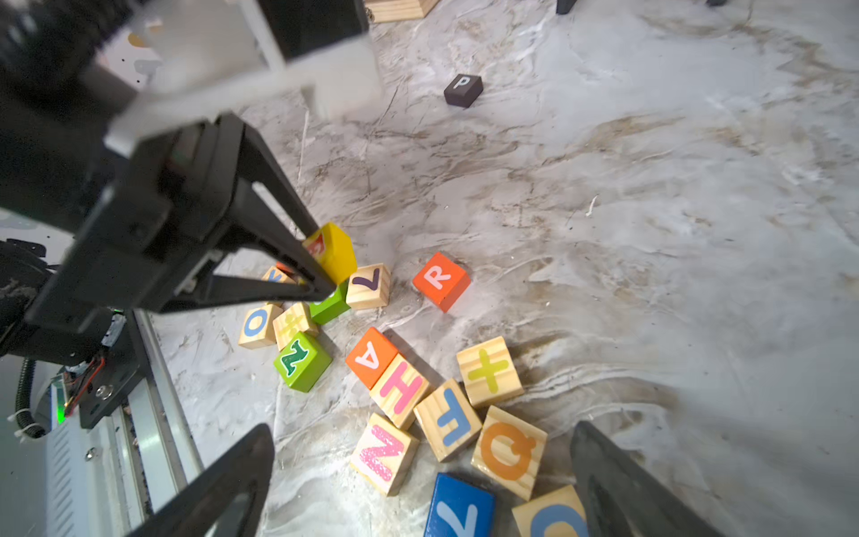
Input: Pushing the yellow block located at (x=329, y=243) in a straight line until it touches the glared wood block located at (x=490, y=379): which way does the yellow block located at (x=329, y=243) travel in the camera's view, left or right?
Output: right
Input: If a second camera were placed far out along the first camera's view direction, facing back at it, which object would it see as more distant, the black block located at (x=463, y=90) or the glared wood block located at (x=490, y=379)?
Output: the glared wood block
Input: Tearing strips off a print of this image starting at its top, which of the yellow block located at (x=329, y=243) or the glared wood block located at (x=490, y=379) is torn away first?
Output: the yellow block
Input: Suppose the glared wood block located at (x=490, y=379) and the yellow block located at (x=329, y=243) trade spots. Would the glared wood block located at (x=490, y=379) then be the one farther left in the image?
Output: yes
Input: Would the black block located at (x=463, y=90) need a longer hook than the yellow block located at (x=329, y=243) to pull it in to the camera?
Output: yes
